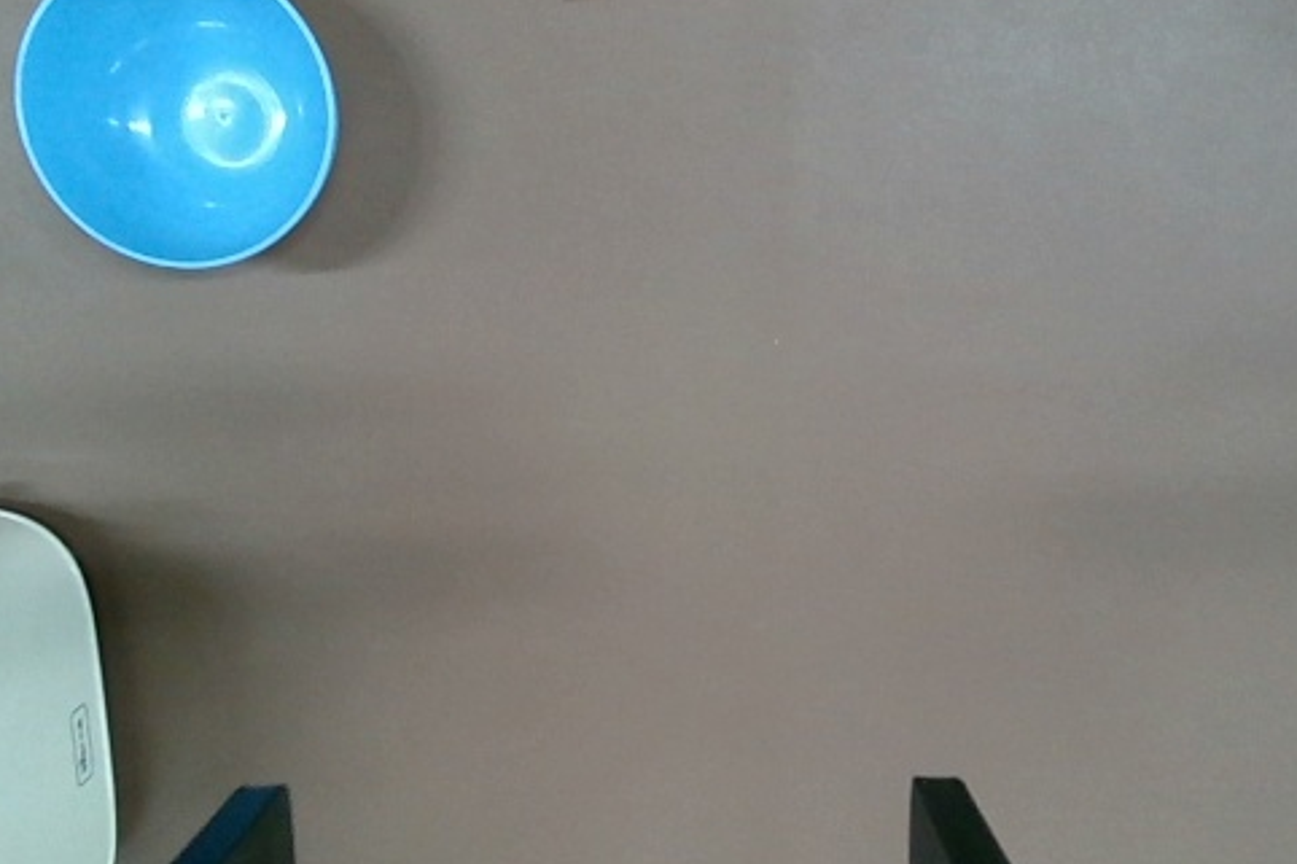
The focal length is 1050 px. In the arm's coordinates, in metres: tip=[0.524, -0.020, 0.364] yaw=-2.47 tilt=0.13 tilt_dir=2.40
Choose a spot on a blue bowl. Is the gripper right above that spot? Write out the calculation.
Blue bowl: at (170, 84)
Where the gripper would land: (637, 370)
Offset right in the picture ≈ -0.214 m
Offset up in the picture ≈ 0.142 m
Picture right, in the arm's axes = (cos(yaw), sin(yaw)) = (cos(-2.47), sin(-2.47)) = (-0.783, -0.622)
Picture up, in the arm's axes = (-sin(yaw), cos(yaw)) = (0.622, -0.783)
Move = offset right × picture right + offset up × picture up = -0.214 × (-0.783, -0.622) + 0.142 × (0.622, -0.783) = (0.256, 0.022) m
Goal = tip + move = (0.524, -0.020) + (0.256, 0.022) = (0.780, 0.002) m
Distance to move = √(0.256² + 0.022²) = 0.257 m
Lined up (within 0.02 m)? 0.257 ≥ 0.02, so no
